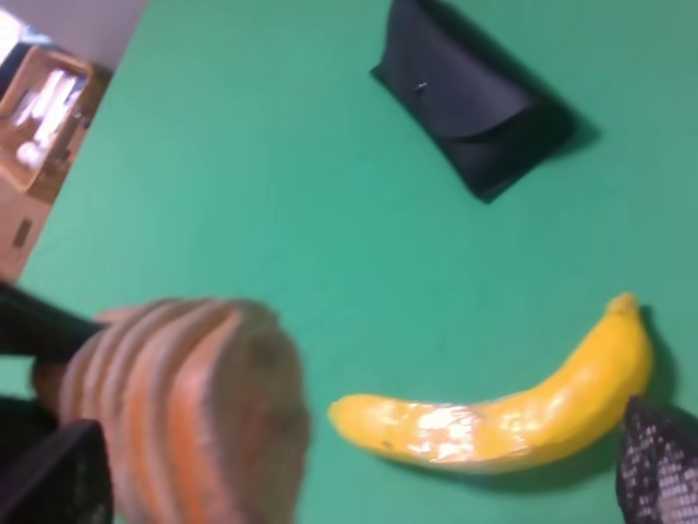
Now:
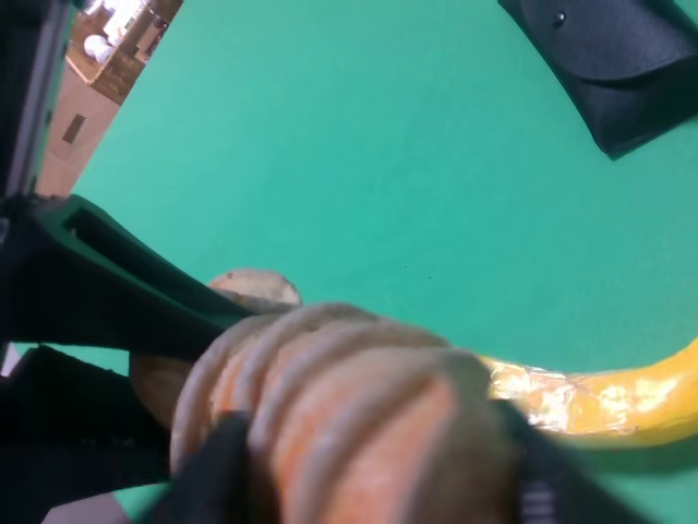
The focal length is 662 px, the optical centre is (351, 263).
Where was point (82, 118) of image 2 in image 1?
[30, 221]
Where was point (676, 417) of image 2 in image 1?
[564, 430]
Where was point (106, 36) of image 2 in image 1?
[37, 143]
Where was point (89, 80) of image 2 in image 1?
[25, 187]
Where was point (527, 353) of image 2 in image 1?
[440, 391]
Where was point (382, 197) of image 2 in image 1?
[298, 265]
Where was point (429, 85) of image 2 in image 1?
[325, 157]
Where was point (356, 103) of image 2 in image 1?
[264, 182]
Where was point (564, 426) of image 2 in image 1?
[471, 454]
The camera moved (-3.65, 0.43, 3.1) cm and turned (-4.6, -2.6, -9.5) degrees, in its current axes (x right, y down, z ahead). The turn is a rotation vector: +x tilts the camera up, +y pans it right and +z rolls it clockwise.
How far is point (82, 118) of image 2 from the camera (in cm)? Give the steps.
In image 1: (30, 221)
Lens distortion: small
With the camera's turn undone = (30, 221) rotated by (4.6, 2.6, 9.5) degrees = (78, 119)
Parallax in x = 78 - 82 = -4 px, too small to triangulate
Depth ~ 326.7 cm
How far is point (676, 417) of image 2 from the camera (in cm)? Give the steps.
In image 1: (564, 430)
Lens distortion: small
With the camera's turn undone = (564, 430) rotated by (4.6, 2.6, 9.5) degrees = (567, 412)
Parallax in x = 567 - 676 = -109 px
Pixels from centre = 567 - 351 = 216 px
Depth = (focal length * move right - pixels from centre * move ahead) / parallax = (662 * (-3.65) - 216 * 3.1) / (-109) = (-2416.3 - 669.6) / (-109) = -3085.9 / (-109) = 28.3 cm
